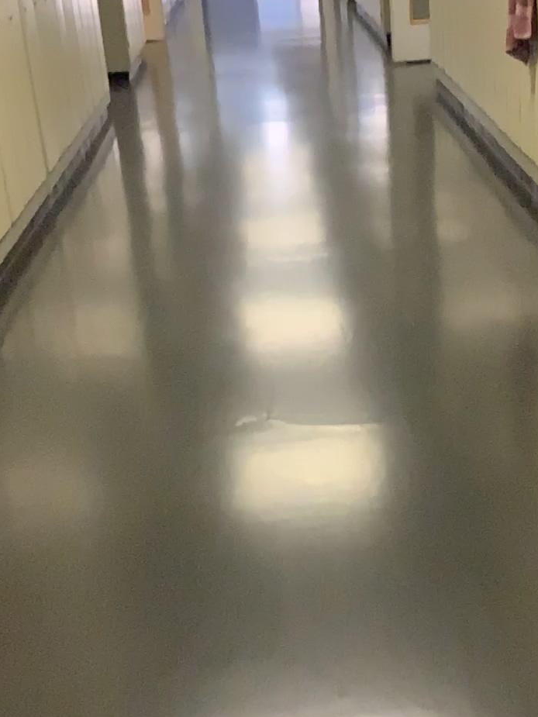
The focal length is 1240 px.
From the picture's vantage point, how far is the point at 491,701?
2297 millimetres

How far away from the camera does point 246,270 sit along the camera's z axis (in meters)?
4.98

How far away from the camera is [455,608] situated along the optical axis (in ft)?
8.55

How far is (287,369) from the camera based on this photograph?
3.95 meters

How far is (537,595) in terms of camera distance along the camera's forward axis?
2.61 m

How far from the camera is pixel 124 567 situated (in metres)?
2.90

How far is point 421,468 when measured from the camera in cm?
322

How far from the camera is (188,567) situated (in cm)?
287

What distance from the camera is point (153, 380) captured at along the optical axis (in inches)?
156
